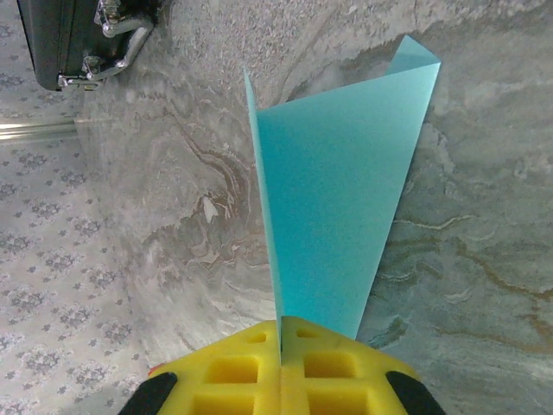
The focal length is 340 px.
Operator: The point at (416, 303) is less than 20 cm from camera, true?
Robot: yes
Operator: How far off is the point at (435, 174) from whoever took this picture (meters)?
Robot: about 0.097 m
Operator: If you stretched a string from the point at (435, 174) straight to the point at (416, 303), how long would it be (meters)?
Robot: about 0.044 m
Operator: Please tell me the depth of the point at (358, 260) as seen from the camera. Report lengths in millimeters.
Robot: about 126 mm
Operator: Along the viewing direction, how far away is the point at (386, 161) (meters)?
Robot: about 0.108 m
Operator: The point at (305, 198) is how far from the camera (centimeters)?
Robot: about 13.1 cm
